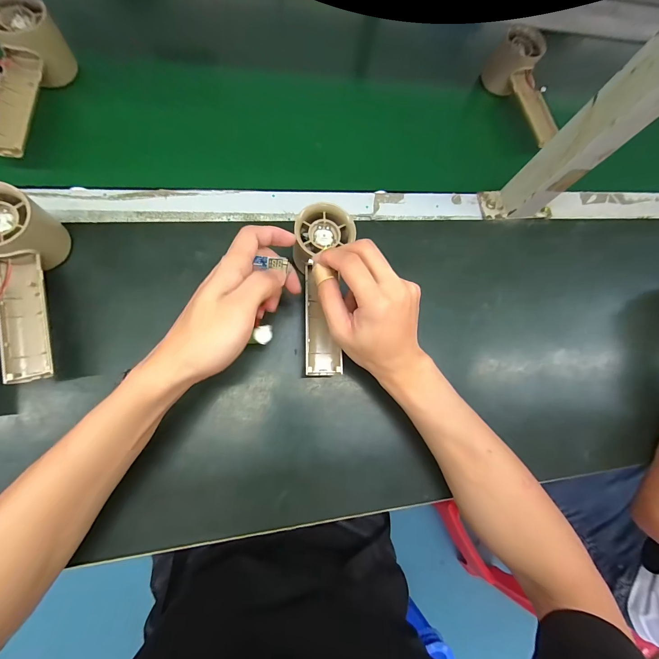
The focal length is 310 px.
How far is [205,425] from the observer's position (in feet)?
0.934

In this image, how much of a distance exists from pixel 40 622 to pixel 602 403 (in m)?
0.732

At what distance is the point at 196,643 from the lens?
25.5 cm

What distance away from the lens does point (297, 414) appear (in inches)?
12.04

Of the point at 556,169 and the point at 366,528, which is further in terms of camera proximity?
the point at 366,528

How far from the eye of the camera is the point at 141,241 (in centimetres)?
31.1

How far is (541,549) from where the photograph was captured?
253 mm

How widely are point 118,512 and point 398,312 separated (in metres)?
0.274

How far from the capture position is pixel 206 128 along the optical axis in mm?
621

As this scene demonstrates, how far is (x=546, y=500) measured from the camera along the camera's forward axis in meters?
0.271

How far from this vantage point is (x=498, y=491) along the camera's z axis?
10.43 inches

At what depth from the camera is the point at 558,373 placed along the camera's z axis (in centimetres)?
36.1

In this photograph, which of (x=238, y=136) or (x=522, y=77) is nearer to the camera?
(x=522, y=77)

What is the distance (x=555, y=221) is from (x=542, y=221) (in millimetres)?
20

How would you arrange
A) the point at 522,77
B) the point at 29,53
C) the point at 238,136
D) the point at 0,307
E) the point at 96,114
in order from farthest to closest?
the point at 238,136
the point at 96,114
the point at 522,77
the point at 29,53
the point at 0,307

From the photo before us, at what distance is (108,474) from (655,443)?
1.776 ft

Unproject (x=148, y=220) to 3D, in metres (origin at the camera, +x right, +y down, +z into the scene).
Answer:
(-0.187, -0.113, 0.321)

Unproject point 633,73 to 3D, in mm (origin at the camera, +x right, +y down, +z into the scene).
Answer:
(242, -204, 247)

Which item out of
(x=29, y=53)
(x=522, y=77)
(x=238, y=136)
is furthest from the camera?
(x=238, y=136)

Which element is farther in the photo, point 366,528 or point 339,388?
point 366,528

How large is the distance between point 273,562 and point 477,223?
1.544ft

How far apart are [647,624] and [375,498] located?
55.2cm

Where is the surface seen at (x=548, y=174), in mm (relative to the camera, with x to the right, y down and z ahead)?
(232, -164, 328)
